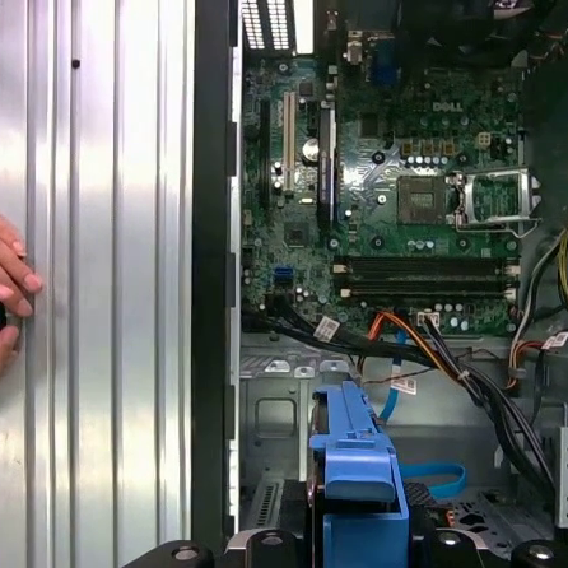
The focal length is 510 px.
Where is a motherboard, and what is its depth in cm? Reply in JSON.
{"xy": [368, 156], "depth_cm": 44.6}
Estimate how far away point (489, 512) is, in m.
0.427
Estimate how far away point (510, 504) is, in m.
0.444
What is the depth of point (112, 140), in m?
0.464
